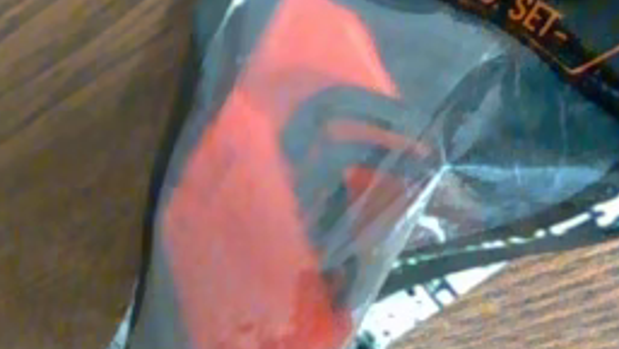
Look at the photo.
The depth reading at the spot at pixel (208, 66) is 11.7 centimeters.
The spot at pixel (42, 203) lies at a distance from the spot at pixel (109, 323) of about 2.7 centimeters.
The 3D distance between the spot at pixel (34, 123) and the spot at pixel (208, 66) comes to 4.2 centimeters.
